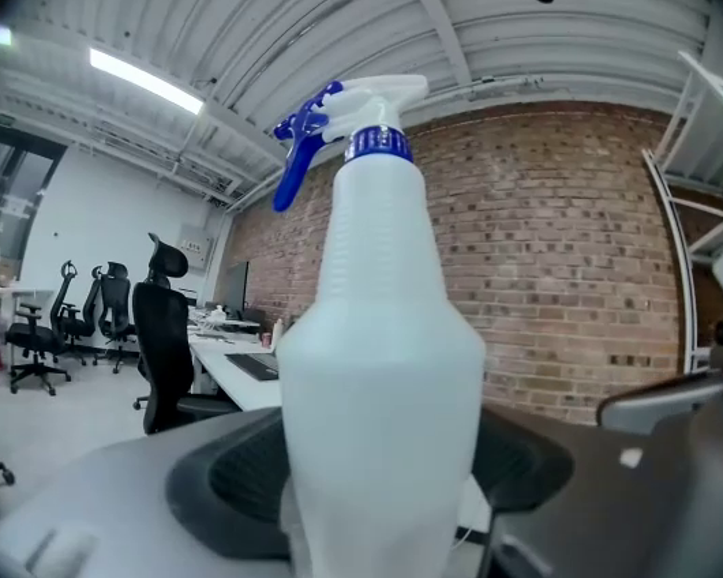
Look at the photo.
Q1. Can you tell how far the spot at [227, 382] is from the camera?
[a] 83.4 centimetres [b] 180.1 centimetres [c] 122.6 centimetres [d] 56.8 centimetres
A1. [d] 56.8 centimetres

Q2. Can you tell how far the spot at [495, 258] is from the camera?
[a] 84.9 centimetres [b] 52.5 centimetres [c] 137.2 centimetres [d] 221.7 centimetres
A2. [a] 84.9 centimetres

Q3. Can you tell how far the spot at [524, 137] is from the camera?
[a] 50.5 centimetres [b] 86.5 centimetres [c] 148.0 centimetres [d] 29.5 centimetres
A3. [b] 86.5 centimetres

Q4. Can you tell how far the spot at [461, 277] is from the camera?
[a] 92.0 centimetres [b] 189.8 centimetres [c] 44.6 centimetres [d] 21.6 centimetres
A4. [a] 92.0 centimetres

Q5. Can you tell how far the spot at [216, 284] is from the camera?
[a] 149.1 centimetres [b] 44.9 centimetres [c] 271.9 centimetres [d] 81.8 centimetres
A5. [c] 271.9 centimetres

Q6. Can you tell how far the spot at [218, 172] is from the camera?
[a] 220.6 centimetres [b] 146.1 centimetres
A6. [a] 220.6 centimetres

